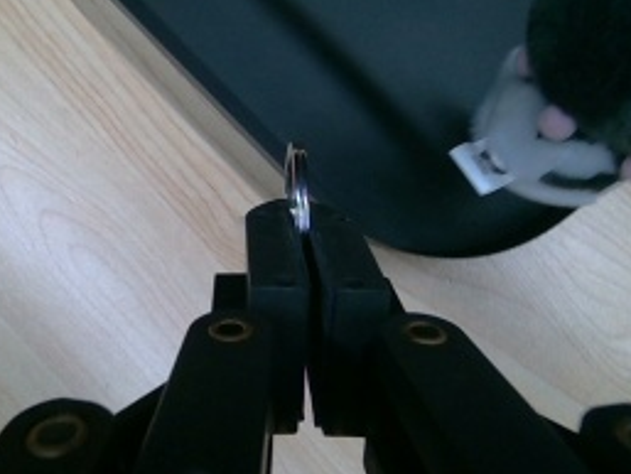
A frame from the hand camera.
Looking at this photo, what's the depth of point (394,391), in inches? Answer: Roughly 2.7 in
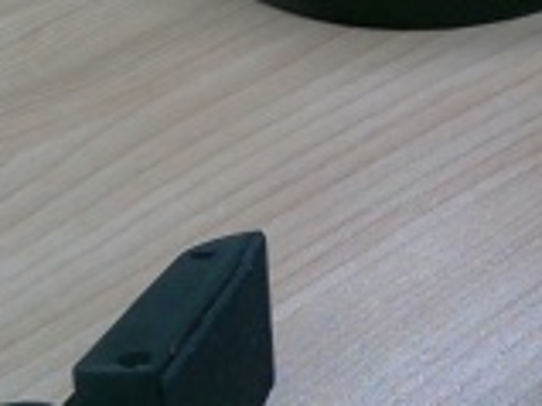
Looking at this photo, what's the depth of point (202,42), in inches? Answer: Roughly 8.3 in
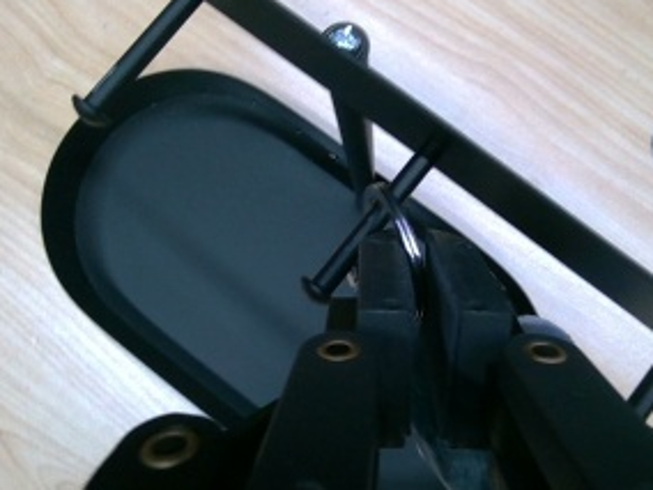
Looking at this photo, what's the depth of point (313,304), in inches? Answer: Roughly 11.3 in
